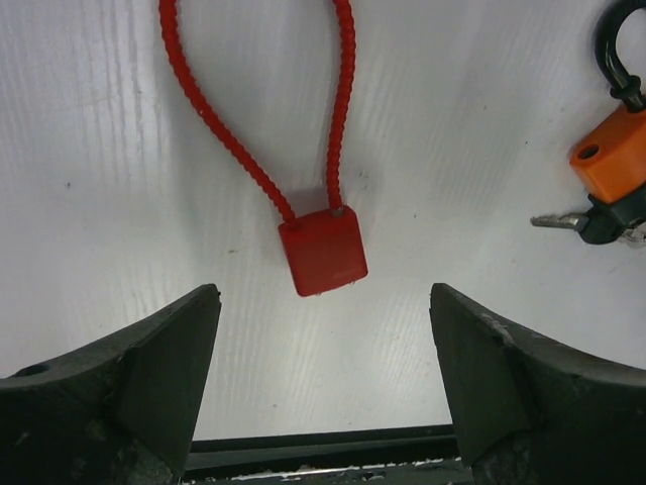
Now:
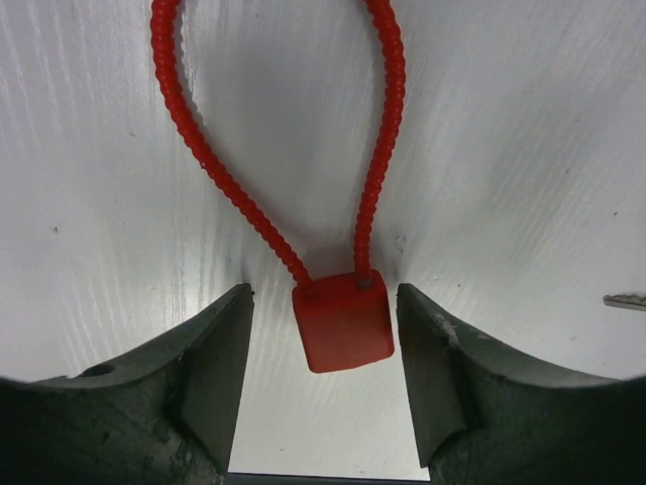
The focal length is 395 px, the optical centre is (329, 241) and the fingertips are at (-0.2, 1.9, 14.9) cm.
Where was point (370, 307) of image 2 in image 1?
[346, 234]
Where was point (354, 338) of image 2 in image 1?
[335, 261]
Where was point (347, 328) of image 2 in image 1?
[328, 252]
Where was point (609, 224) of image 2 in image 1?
[523, 152]
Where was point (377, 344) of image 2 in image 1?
[353, 265]
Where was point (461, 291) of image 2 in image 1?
[417, 221]
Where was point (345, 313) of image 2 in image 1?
[326, 237]
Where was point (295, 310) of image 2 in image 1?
[283, 242]
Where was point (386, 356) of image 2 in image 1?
[362, 276]
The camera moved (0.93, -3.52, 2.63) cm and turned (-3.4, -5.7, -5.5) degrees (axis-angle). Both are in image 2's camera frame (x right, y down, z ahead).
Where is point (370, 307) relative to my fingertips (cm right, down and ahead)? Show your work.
Same point in image 1: (346, 234)
Lens distortion: small
Without the rotation = (346, 234) rotated by (3.4, 5.7, 5.5) degrees = (387, 214)
Disparity in y = 214 − 307 = -93 px
Pixels from centre = 214 − 241 = -27 px
Depth = (focal length × move down − pixels from centre × move ahead) ÷ disparity = (395 × (-3.52) − (-27) × 2.63) ÷ (-93) = (-1390.4 − (-71.01)) ÷ (-93) = -1319.39 ÷ (-93) = 14.2 cm
Right of the camera = (x − centre x) × depth ÷ focal length = (370 − 329) × 14.2 ÷ 395 = 1.5 cm
Down from the camera = (y − centre y) × depth ÷ focal length = (307 − 241) × 14.2 ÷ 395 = 2.4 cm
Offset = (right, down, depth) − fingertips = (1.5, 2.4, 14.2) − (-0.2, 1.9, 14.9) = (1.7, 0.5, -0.7) cm
Would the fingertips close on that exact spot? yes
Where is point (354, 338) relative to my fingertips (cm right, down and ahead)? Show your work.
Same point in image 1: (335, 261)
Lens distortion: small
Without the rotation = (335, 261) rotated by (3.4, 5.7, 5.5) degrees = (374, 240)
Disparity in y = 240 − 338 = -98 px
Pixels from centre = 240 − 241 = -1 px
Depth = (focal length × move down − pixels from centre × move ahead) ÷ disparity = (395 × (-3.52) − (-1) × 2.63) ÷ (-98) = (-1390.4 − (-2.63)) ÷ (-98) = -1387.77 ÷ (-98) = 14.2 cm
Right of the camera = (x − centre x) × depth ÷ focal length = (354 − 329) × 14.2 ÷ 395 = 0.9 cm
Down from the camera = (y − centre y) × depth ÷ focal length = (338 − 241) × 14.2 ÷ 395 = 3.5 cm
Offset = (right, down, depth) − fingertips = (0.9, 3.5, 14.2) − (-0.2, 1.9, 14.9) = (1.1, 1.6, -0.7) cm
Would the fingertips close on that exact spot? yes
